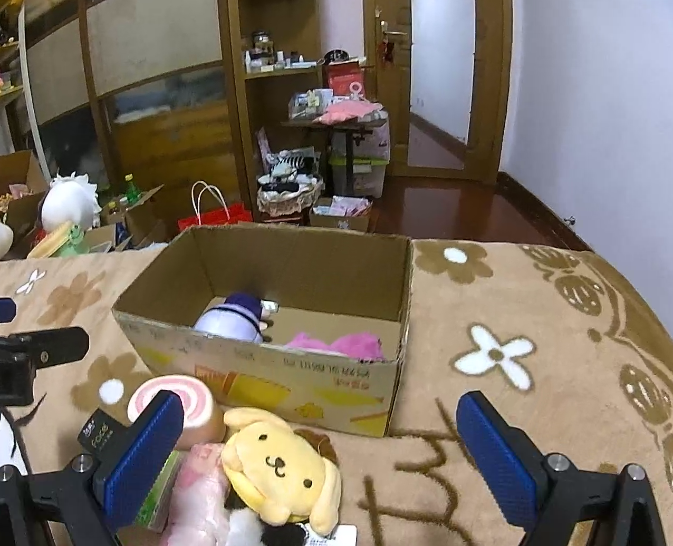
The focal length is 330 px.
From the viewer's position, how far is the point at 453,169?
6.541 ft

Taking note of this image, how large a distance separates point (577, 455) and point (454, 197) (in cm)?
180.6

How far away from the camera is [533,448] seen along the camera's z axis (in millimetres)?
66

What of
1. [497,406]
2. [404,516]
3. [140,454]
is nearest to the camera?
[140,454]

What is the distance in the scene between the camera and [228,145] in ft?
4.340

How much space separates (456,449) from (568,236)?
1597mm

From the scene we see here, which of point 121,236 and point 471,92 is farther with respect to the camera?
point 471,92

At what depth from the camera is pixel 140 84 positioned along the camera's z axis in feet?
3.408

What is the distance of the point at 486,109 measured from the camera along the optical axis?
67.66 inches

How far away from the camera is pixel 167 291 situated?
31.0 cm

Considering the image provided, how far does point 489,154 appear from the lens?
190.5cm

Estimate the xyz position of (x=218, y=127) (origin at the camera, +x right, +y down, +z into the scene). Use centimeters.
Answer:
(-51.3, -65.5, 127.8)

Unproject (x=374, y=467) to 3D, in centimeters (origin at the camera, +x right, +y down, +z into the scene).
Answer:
(3.3, 15.6, 22.8)

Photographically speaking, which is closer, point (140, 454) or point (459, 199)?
point (140, 454)

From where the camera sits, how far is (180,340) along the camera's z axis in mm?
221

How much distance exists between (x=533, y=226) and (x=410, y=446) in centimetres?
173.9

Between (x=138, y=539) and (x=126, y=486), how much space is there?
0.222 m

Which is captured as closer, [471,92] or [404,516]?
[404,516]

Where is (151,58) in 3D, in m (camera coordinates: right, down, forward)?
(-0.745, -0.919, 0.977)

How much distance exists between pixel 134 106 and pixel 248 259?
1415mm

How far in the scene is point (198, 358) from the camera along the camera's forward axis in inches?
9.12

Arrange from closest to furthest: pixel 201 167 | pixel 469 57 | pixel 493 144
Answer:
1. pixel 201 167
2. pixel 469 57
3. pixel 493 144

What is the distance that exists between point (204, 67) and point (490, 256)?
126.0 cm
